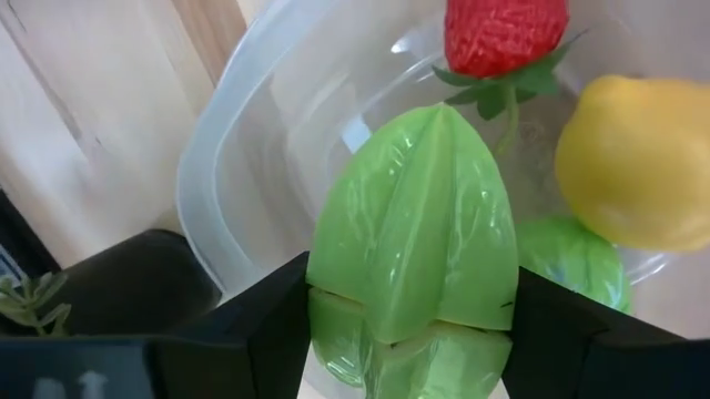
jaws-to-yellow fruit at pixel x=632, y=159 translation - right 5.4cm, then up 3.7cm, then back 1.4cm
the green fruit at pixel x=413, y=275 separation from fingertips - 3.5cm
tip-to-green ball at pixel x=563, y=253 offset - right 4.9cm, then up 0.6cm, then back 0.4cm
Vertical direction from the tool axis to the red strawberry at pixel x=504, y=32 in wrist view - up
